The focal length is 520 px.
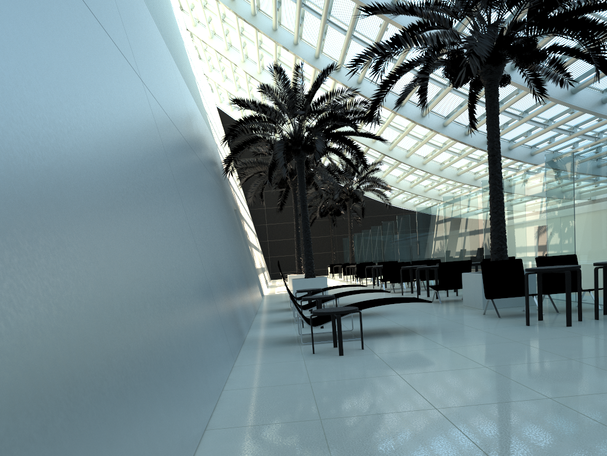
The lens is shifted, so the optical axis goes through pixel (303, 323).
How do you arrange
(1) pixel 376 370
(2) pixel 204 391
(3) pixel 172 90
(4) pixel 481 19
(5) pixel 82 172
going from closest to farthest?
(5) pixel 82 172
(2) pixel 204 391
(1) pixel 376 370
(4) pixel 481 19
(3) pixel 172 90

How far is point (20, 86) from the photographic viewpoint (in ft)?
7.19

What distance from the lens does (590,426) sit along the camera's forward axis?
3.07 metres

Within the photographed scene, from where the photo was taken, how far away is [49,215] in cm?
208

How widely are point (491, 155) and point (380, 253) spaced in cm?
1659

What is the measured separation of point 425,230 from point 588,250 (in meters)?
8.97

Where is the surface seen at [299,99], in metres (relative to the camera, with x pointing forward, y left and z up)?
(14.17, 0.12, 6.16)

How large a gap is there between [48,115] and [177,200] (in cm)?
313

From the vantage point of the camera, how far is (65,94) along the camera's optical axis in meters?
2.78

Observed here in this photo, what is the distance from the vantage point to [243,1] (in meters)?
19.9

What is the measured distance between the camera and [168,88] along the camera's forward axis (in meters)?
8.21

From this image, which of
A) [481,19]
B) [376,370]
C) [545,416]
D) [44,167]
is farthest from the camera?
[481,19]

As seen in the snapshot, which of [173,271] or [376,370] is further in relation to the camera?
[376,370]

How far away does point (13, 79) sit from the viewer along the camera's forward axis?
2142mm

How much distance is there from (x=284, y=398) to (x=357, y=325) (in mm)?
4421

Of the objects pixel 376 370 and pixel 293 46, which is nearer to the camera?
pixel 376 370

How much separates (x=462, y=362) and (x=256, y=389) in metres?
2.04

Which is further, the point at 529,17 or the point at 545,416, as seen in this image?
the point at 529,17

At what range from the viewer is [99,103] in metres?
3.47

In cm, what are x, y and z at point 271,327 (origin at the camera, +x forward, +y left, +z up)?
(924, 58, -6)

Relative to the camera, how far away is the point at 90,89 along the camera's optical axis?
10.9 ft

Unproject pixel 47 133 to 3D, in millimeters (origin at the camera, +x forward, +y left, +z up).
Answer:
(2339, 1158, 861)

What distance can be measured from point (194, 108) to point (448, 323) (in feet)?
28.8
